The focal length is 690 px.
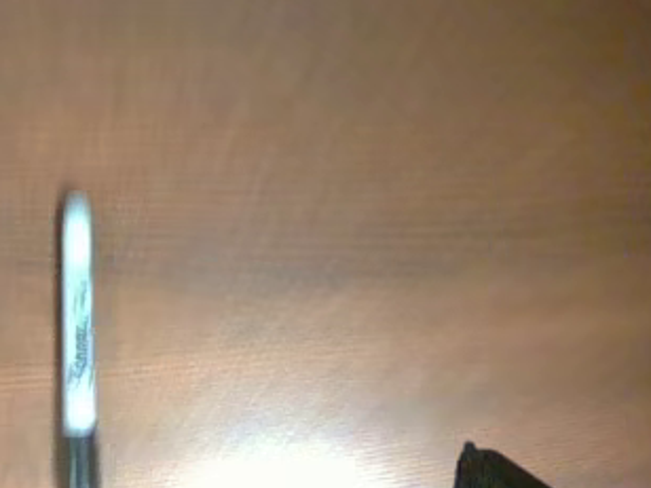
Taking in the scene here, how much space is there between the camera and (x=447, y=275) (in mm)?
320

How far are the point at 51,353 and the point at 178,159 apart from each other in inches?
3.62

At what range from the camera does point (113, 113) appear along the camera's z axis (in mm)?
262

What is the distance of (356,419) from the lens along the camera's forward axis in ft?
1.00

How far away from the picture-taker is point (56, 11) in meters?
0.25

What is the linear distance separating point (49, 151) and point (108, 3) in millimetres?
64

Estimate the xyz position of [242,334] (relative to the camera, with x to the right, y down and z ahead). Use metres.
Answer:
(-0.035, 0.038, 0.283)

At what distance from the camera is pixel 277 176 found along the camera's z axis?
28.9 cm

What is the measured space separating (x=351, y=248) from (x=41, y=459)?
0.504 ft

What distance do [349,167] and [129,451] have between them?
0.489 ft

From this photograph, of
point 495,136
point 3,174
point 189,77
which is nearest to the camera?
point 3,174

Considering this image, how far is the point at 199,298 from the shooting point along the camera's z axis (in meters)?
0.28

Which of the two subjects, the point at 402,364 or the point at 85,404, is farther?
the point at 402,364

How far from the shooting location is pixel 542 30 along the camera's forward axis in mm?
339

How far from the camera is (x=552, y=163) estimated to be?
13.44 inches

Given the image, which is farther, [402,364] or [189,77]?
[402,364]

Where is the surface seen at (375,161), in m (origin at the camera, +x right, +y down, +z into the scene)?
(0.020, -0.036, 0.306)

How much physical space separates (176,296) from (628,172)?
0.23 m

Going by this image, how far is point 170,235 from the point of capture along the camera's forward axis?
10.69 inches

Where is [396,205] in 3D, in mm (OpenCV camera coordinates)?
(30, -17, 310)

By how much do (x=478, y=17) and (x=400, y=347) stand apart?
15.4cm

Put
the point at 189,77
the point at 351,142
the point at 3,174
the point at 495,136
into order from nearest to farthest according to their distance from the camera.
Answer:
the point at 3,174 < the point at 189,77 < the point at 351,142 < the point at 495,136
